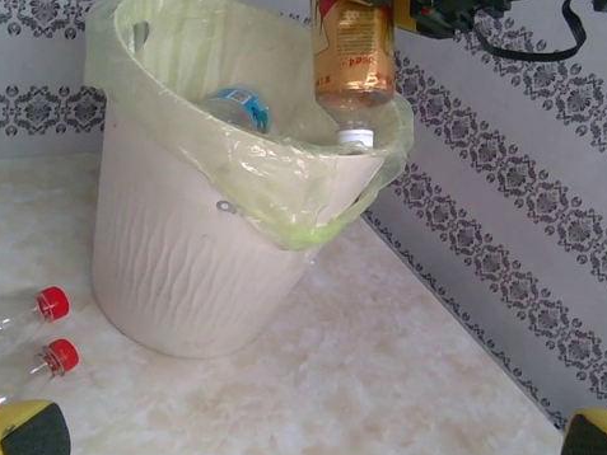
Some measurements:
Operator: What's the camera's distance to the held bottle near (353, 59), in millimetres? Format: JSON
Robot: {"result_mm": 389}
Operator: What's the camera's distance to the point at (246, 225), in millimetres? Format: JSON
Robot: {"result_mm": 398}
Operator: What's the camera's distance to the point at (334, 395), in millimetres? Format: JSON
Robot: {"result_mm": 579}
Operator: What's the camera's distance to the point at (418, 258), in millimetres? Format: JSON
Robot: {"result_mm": 901}
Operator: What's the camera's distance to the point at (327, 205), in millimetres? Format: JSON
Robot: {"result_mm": 401}
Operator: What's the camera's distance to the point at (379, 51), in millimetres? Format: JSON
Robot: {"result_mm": 390}
